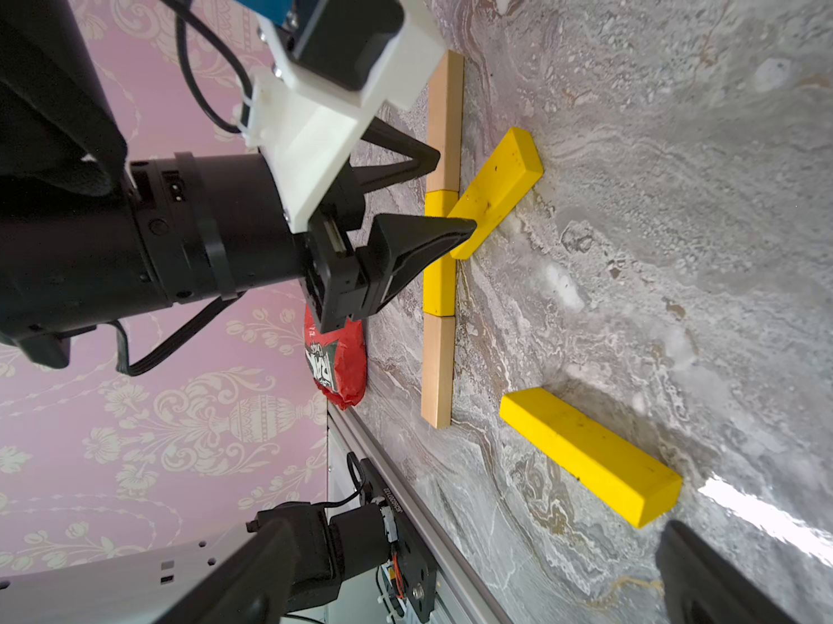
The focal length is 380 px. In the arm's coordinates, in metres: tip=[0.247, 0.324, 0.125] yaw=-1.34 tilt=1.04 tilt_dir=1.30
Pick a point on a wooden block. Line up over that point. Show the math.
Wooden block: at (613, 469)
Going straight down, the gripper lands at: (696, 453)
Error right in the image ≈ -0.021 m
Error up in the image ≈ -0.008 m
Image right, in the arm's axes = (cos(yaw), sin(yaw)) = (cos(-1.34), sin(-1.34)) = (0.229, -0.973)
Image up, in the arm's axes = (-sin(yaw), cos(yaw)) = (0.973, 0.229)
Move = error right × image right + error up × image up = -0.021 × (0.229, -0.973) + (-0.008) × (0.973, 0.229) = (-0.013, 0.019) m
Goal = tip + move = (0.247, 0.324) + (-0.013, 0.019) = (0.234, 0.343) m
Distance to move = √((-0.013)² + 0.019²) = 0.023 m
Lined up to begin with (within 0.02 m)? 0.023 ≥ 0.02, so no
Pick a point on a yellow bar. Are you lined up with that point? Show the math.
Yellow bar: at (513, 171)
Going straight down, the gripper lands at: (696, 453)
Error right in the image ≈ -0.093 m
Error up in the image ≈ 0.131 m
Image right, in the arm's axes = (cos(yaw), sin(yaw)) = (cos(-1.34), sin(-1.34)) = (0.229, -0.973)
Image up, in the arm's axes = (-sin(yaw), cos(yaw)) = (0.973, 0.229)
Move = error right × image right + error up × image up = -0.093 × (0.229, -0.973) + 0.131 × (0.973, 0.229) = (0.106, 0.120) m
Goal = tip + move = (0.247, 0.324) + (0.106, 0.120) = (0.353, 0.444) m
Distance to move = √(0.106² + 0.120²) = 0.160 m
Lined up (within 0.02 m)? 0.160 ≥ 0.02, so no
